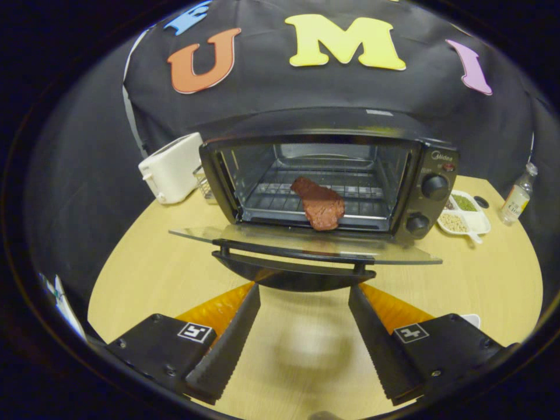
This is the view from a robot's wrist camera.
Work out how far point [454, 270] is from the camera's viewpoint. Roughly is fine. Depth: 19 centimetres.
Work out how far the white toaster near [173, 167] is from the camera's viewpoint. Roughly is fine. Depth: 45 centimetres.
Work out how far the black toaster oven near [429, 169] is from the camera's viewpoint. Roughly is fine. Depth: 16 centimetres.
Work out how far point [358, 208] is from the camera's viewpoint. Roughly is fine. Depth: 30 centimetres.
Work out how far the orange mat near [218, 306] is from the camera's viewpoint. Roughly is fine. Depth: 11 centimetres.
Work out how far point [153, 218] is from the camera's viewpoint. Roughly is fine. Depth: 47 centimetres.
